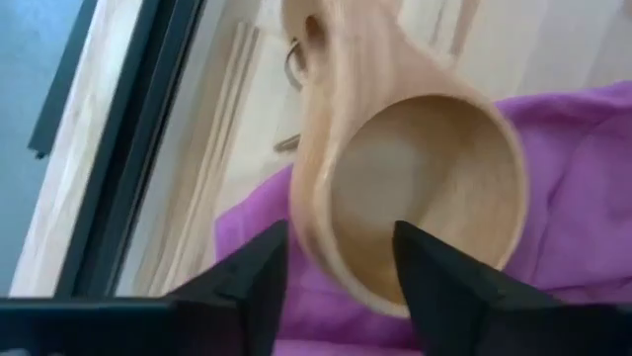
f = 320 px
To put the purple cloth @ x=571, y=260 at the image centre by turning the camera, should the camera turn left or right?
right
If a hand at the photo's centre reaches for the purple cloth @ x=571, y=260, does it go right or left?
right
